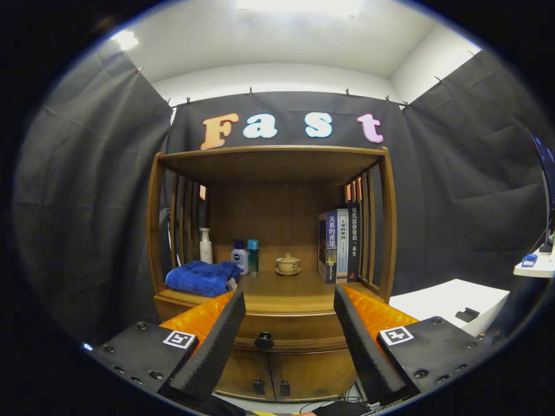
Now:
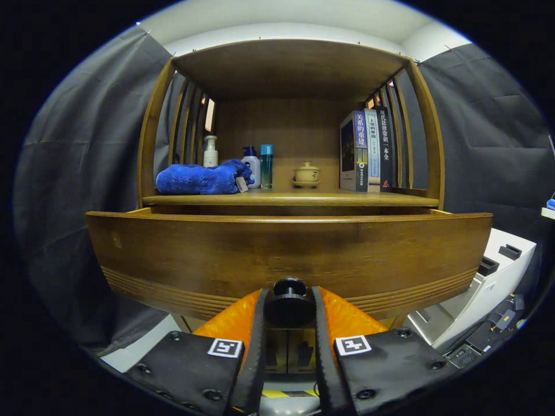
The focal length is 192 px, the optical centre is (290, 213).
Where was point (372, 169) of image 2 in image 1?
[340, 266]
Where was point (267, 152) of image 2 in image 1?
[253, 247]
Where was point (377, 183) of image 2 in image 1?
[344, 276]
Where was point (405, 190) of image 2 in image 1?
[366, 282]
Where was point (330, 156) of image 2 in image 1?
[309, 243]
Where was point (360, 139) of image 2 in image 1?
[331, 241]
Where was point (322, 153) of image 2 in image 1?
[302, 240]
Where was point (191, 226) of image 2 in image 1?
hidden
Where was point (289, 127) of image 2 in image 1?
[273, 216]
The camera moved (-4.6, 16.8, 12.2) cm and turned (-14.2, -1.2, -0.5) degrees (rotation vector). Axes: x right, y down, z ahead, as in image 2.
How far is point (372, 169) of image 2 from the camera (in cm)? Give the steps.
Match in image 1: (340, 266)
Lens distortion: too large to triangulate
Estimated depth ≈ 43.8 cm
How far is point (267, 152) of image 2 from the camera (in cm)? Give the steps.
Match in image 1: (253, 247)
Lens distortion: too large to triangulate
Estimated depth ≈ 52.6 cm
